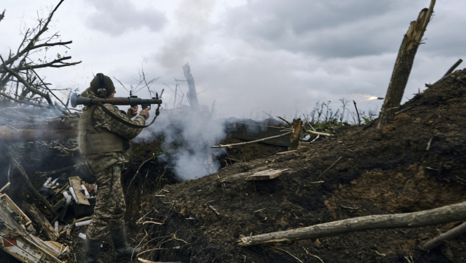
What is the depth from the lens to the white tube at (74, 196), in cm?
630.5
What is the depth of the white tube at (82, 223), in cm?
600.4
